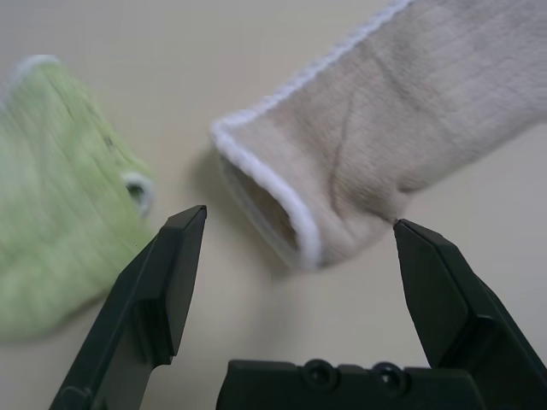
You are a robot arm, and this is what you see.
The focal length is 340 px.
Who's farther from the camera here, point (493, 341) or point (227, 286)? Point (227, 286)
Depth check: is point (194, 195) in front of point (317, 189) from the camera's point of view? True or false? False
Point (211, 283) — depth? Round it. ~0.23 m
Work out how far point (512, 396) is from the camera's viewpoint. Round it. ~0.07 m
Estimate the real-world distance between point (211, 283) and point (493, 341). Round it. ~0.18 m
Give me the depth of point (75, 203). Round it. ~0.21 m
